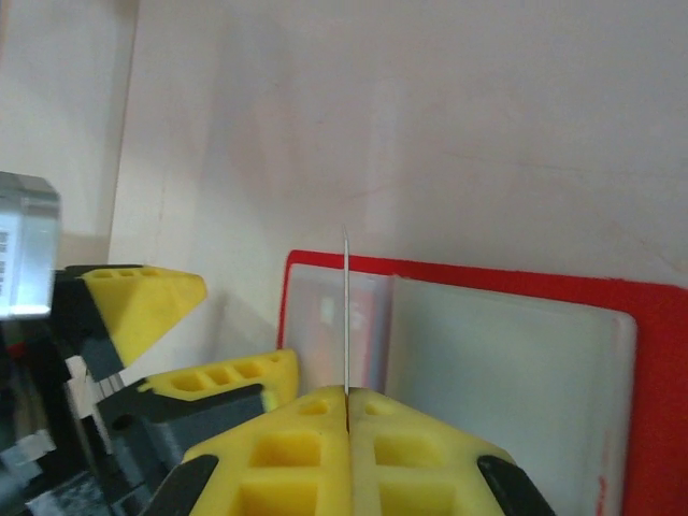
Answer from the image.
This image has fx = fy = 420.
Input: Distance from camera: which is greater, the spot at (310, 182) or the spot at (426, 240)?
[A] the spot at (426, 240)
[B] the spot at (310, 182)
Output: B
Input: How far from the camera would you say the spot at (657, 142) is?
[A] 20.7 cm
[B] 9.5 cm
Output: B
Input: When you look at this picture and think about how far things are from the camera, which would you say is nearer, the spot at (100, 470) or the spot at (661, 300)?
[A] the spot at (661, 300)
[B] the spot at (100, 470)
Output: A
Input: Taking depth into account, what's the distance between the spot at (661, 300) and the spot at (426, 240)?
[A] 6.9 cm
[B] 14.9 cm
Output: A
